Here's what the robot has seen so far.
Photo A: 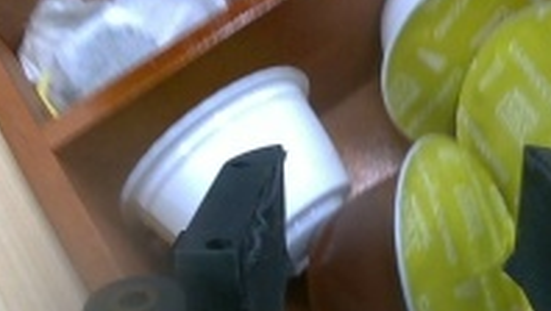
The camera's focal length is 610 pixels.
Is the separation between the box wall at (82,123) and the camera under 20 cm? Yes
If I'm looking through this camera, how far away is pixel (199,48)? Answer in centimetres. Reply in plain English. The depth is 13.7 cm.
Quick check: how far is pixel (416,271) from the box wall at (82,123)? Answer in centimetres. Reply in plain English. Somewhere around 7.7 cm.
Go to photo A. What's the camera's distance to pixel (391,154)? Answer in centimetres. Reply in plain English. Its depth is about 16.6 cm.
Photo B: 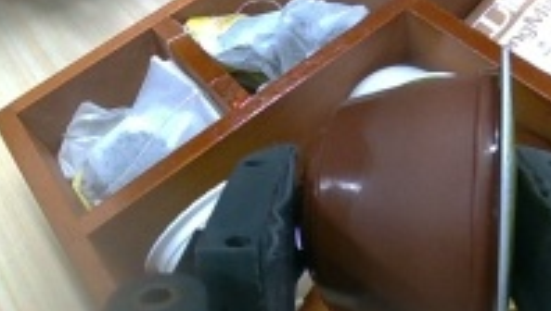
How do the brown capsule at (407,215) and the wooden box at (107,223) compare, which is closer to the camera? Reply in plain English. The closer one is the brown capsule.
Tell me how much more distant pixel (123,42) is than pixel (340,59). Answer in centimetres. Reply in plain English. Around 3.0 cm deeper.
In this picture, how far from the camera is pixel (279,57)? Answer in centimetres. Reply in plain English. Pixel (279,57) sits about 20.0 cm away.
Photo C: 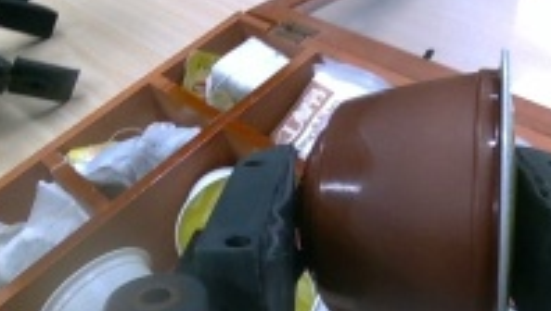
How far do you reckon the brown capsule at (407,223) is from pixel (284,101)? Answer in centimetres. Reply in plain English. Looks like 21.9 cm.
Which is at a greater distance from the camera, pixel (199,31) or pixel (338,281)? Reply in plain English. My answer is pixel (199,31).
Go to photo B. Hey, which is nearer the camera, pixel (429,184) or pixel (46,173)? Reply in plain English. Pixel (429,184) is nearer.
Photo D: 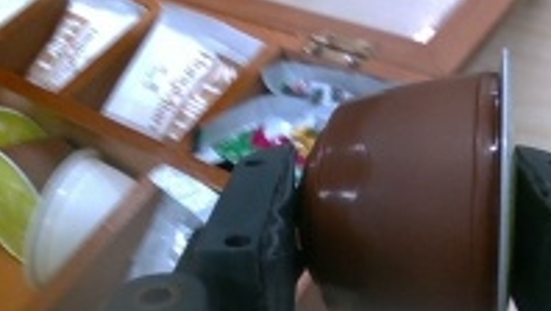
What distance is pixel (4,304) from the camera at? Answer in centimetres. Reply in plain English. Approximately 24.9 cm.
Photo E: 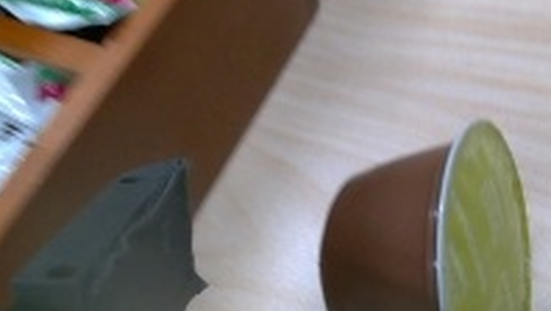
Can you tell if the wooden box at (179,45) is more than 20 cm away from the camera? No
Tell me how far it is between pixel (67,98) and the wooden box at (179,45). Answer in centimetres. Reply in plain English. Roughly 2.8 cm.
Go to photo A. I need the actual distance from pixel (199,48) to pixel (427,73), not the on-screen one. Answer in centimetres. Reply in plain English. Straight line: 5.3 cm.
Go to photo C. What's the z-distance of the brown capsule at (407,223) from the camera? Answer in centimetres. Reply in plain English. Roughly 8.3 cm.
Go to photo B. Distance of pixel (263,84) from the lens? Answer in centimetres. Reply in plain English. Roughly 20.0 cm.
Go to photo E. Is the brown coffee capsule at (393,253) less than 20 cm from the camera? Yes
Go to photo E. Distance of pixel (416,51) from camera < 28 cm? Yes
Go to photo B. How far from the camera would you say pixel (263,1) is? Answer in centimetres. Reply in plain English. Estimated at 24.1 cm.
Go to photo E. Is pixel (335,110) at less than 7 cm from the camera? No
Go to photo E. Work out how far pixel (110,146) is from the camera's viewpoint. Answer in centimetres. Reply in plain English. I'd estimate 12.9 cm.
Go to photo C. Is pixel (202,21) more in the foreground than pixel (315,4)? No
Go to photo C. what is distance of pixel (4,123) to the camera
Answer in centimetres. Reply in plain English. Estimated at 42.6 cm.
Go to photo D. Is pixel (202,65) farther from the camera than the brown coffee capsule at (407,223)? Yes
